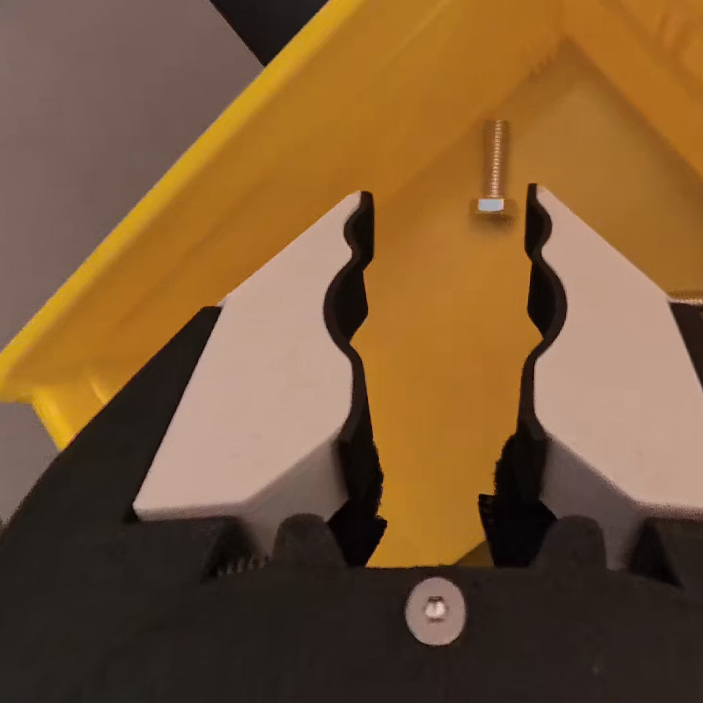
What distance is the spot at [307, 120] from the camera at?
Answer:
Roughly 13.8 cm from the viewpoint.
What distance is the spot at [466, 364] from the camera at?
Answer:
Roughly 21.7 cm from the viewpoint.
What distance is the spot at [386, 457] from the camera at?
Answer:
Roughly 24.1 cm from the viewpoint.
What distance is the spot at [128, 29] from the camera at?
Answer:
Roughly 26.0 cm from the viewpoint.
What distance is the spot at [659, 143] from the camera at?
Answer:
Roughly 16.6 cm from the viewpoint.
What distance is the spot at [495, 336] from the camera at?
Answer:
Roughly 20.9 cm from the viewpoint.
